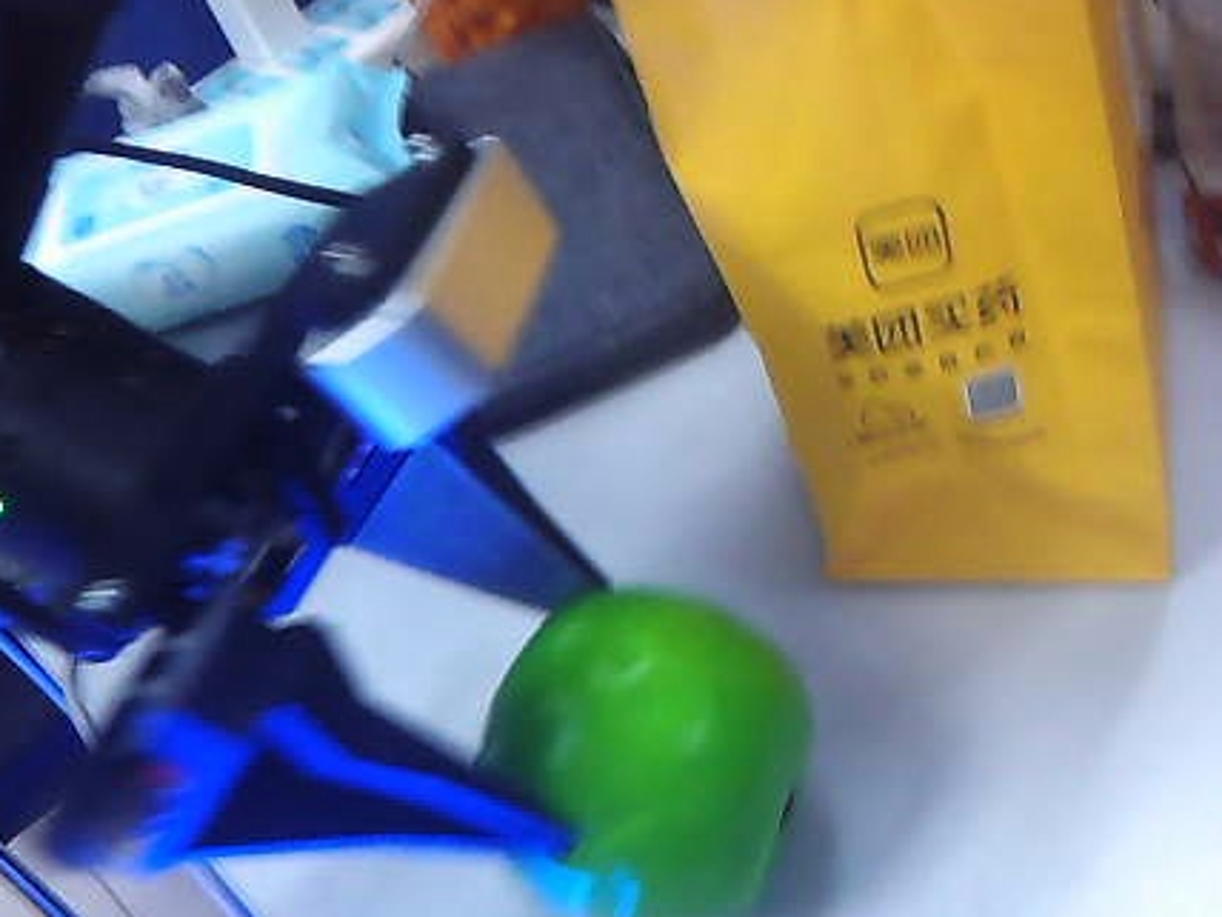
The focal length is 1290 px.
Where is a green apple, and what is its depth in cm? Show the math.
Location: (649, 715)
Opposite edges: (588, 916), (693, 601)
Apparent size = √((693 − 588)² + (916 − 601)²) = 332 px
True size ≈ 7.3 cm
Distance from the camera = focal length × true size ÷ apparent size = 1290 × 7.3 ÷ 332 = 28.4 cm
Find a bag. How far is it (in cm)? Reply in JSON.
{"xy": [883, 58], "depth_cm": 26.0}
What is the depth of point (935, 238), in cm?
28.7
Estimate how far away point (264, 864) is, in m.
0.388
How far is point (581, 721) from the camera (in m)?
0.280
